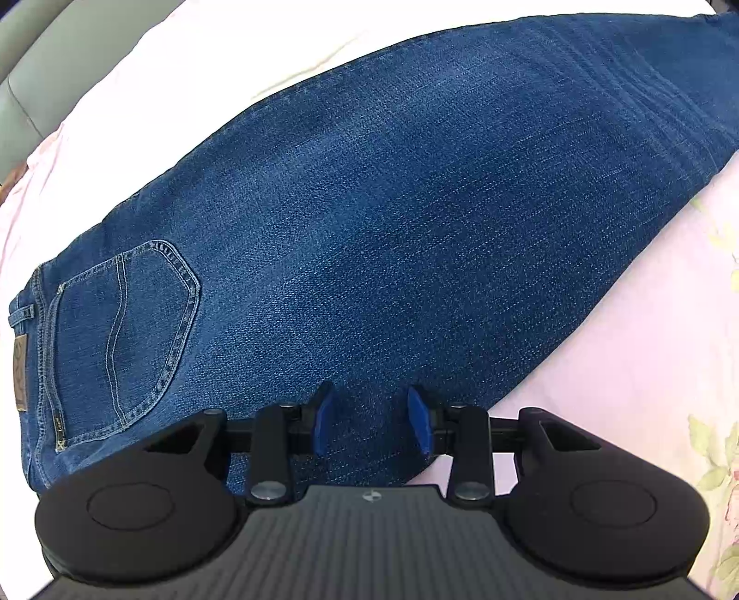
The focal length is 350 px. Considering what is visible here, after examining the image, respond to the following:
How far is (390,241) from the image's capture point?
0.533 ft

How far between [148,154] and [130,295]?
0.136 metres

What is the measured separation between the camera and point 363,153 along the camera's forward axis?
7.04 inches

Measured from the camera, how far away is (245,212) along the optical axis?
189mm

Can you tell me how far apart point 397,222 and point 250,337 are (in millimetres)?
94

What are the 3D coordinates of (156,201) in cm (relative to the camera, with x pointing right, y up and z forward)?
(-16.3, 7.8, 21.0)

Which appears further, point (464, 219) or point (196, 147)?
point (196, 147)

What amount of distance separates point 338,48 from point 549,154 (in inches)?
7.26

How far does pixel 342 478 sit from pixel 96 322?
0.212 m

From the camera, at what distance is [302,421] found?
0.098 metres

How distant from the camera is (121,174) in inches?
9.32

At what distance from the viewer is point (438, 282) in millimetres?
155

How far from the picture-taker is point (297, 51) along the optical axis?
0.226m

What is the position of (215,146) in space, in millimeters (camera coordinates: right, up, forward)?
(-116, 117, 210)

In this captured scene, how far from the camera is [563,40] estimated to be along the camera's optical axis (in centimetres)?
17.5

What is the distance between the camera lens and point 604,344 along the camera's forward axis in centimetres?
13.3

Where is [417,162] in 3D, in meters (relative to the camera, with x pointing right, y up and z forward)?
(0.022, 0.076, 0.169)

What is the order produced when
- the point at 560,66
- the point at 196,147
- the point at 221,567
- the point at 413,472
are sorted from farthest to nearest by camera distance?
the point at 196,147 > the point at 560,66 > the point at 413,472 > the point at 221,567

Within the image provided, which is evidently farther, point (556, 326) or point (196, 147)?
point (196, 147)

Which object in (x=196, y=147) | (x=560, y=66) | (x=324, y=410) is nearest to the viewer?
(x=324, y=410)

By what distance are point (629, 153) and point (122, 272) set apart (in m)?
0.348

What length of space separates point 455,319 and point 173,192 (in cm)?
21.1

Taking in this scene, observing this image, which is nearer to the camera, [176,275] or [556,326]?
[556,326]
